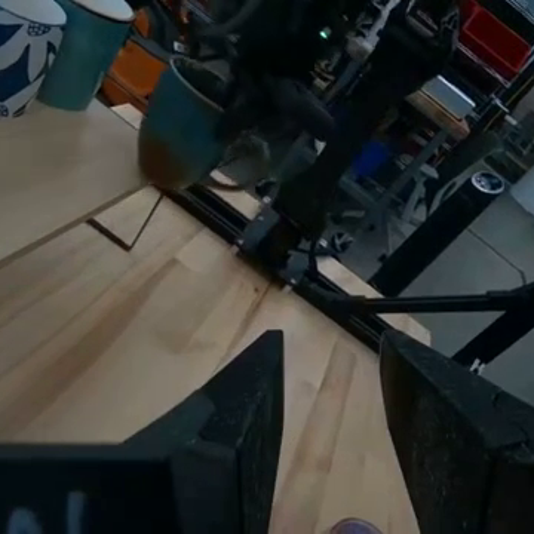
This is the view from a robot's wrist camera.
From the gripper, is the blue mug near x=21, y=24 toward the right or left edge of the image?
A: right
B: left
B

Assess: does a 700 mm forward motion of the gripper take the fingertips past the blue mug?
A: No
B: Yes
B

Should the gripper move down or up in the image to line up with the blue mug?
A: up
B: down
A

